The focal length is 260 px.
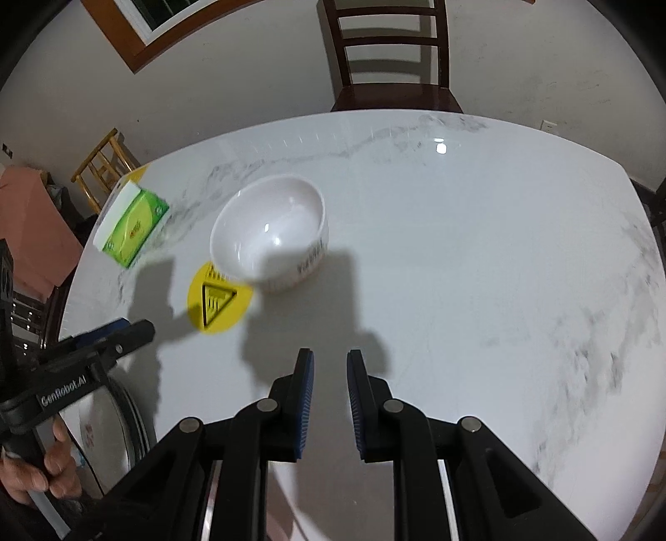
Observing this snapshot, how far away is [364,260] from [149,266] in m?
0.33

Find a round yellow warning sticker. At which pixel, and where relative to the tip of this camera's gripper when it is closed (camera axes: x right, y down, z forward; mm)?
(218,301), offset (-126, -20, 139)

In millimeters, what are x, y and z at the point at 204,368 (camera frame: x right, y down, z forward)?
(-136, 88, 244)

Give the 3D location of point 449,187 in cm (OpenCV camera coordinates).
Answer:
(13.7, -11.4, 25.3)

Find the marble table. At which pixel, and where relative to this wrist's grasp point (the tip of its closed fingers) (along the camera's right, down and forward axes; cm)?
[458, 270], offset (12.0, -5.3, 9.0)

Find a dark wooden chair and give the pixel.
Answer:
(392,41)

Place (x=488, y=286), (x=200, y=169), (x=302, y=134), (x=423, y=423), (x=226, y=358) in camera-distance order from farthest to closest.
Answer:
(x=200, y=169), (x=302, y=134), (x=226, y=358), (x=488, y=286), (x=423, y=423)

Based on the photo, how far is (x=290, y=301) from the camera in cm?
24.7

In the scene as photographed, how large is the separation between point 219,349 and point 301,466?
0.475ft

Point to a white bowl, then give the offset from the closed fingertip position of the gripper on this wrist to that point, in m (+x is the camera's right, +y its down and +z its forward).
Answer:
[270, 236], offset (-0.068, -0.094, 0.152)

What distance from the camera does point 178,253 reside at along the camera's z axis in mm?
317

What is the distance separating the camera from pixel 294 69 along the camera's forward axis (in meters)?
0.67

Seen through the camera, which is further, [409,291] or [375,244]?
[375,244]

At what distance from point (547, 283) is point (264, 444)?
10.88 inches

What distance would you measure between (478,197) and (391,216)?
10.8 centimetres

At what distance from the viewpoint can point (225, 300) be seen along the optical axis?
0.875 ft

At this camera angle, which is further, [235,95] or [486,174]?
[235,95]

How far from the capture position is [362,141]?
309 mm

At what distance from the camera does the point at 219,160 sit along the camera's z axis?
1.241ft

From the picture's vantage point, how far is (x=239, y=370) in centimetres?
23.4

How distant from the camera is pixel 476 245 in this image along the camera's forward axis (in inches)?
8.75
